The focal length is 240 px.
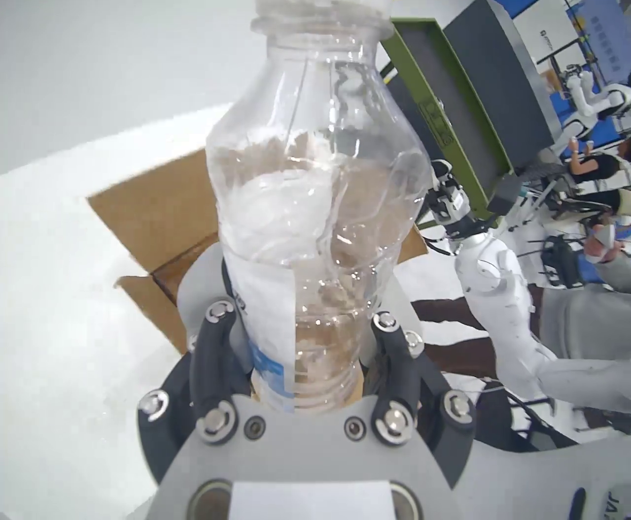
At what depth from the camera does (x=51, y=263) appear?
357 mm

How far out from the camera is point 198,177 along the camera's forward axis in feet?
0.871

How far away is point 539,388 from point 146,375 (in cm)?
81.5

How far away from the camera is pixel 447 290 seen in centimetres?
185.0

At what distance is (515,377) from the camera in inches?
20.46

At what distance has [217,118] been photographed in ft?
1.728

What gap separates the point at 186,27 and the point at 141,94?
0.498 metres

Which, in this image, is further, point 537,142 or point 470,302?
point 537,142

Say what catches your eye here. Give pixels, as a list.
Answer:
- bottle [315,236]

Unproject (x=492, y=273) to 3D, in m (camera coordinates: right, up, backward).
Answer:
(0.362, -0.023, -0.444)

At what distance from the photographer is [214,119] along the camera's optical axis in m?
0.522

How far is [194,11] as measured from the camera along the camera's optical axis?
1.141 m

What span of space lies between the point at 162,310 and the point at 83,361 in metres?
0.283

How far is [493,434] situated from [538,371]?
1.167m

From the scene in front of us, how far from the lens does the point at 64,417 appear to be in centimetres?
33.8

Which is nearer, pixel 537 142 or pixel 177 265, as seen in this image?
pixel 177 265

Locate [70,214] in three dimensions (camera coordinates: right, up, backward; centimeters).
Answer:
(-40.4, 8.0, -37.8)

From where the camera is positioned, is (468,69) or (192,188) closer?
(192,188)
